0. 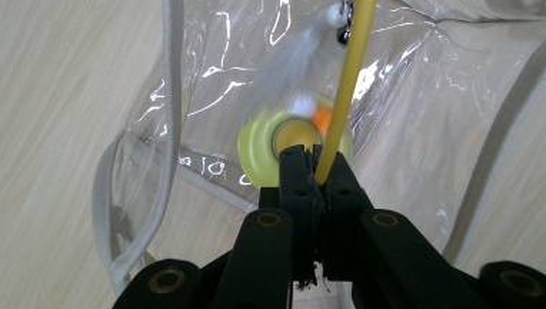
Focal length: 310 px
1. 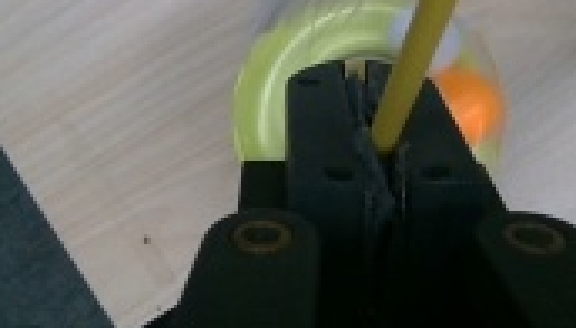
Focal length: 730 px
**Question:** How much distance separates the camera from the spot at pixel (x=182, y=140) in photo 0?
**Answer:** Approx. 30.2 cm.

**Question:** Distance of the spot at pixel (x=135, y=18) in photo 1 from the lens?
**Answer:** Approx. 32.1 cm.

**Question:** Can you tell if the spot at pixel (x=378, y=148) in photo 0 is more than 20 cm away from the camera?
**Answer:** Yes.

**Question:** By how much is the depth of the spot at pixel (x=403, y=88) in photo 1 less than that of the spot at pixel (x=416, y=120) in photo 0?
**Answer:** 19.4 cm.

